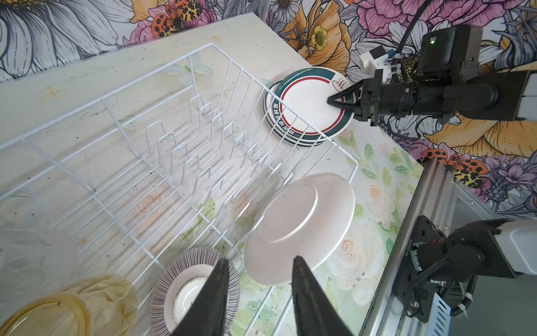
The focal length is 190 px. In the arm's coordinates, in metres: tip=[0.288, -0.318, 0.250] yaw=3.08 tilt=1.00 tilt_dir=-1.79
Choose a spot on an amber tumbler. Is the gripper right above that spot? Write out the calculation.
Amber tumbler: pixel (72, 302)
Where the gripper would land: (223, 275)
Error right in the picture ≈ -0.131 m
Error up in the picture ≈ -0.019 m
Picture right, in the arm's axes = (cos(yaw), sin(yaw)) = (cos(3.08), sin(3.08)) = (-0.998, 0.062)
Picture up, in the arm's axes = (-sin(yaw), cos(yaw)) = (-0.062, -0.998)
Move = error right × picture right + error up × picture up = -0.131 × (-0.998, 0.062) + (-0.019) × (-0.062, -0.998) = (0.132, 0.011) m
Goal = tip + move = (0.288, -0.318) + (0.132, 0.011) = (0.420, -0.307) m
Distance to move = √(0.132² + 0.011²) = 0.132 m
Lined up (within 0.02 m)? 0.132 ≥ 0.02, so no
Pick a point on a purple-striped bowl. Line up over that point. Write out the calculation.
Purple-striped bowl: pixel (177, 270)
Where the gripper would land: (223, 275)
Error right in the picture ≈ -0.058 m
Error up in the picture ≈ 0.004 m
Picture right, in the arm's axes = (cos(yaw), sin(yaw)) = (cos(3.08), sin(3.08)) = (-0.998, 0.062)
Picture up, in the arm's axes = (-sin(yaw), cos(yaw)) = (-0.062, -0.998)
Move = error right × picture right + error up × picture up = -0.058 × (-0.998, 0.062) + 0.004 × (-0.062, -0.998) = (0.058, -0.008) m
Goal = tip + move = (0.288, -0.318) + (0.058, -0.008) = (0.346, -0.326) m
Distance to move = √(0.058² + (-0.008)²) = 0.059 m
Lined up to begin with (within 0.02 m)? 0.059 ≥ 0.02, so no
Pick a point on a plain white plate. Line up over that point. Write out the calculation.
Plain white plate: pixel (301, 227)
Where the gripper would land: (223, 275)
Error right in the picture ≈ 0.078 m
Error up in the picture ≈ 0.044 m
Picture right, in the arm's axes = (cos(yaw), sin(yaw)) = (cos(3.08), sin(3.08)) = (-0.998, 0.062)
Picture up, in the arm's axes = (-sin(yaw), cos(yaw)) = (-0.062, -0.998)
Move = error right × picture right + error up × picture up = 0.078 × (-0.998, 0.062) + 0.044 × (-0.062, -0.998) = (-0.081, -0.039) m
Goal = tip + move = (0.288, -0.318) + (-0.081, -0.039) = (0.207, -0.357) m
Distance to move = √((-0.081)² + (-0.039)²) = 0.090 m
Lined up to begin with (within 0.02 m)? 0.090 ≥ 0.02, so no
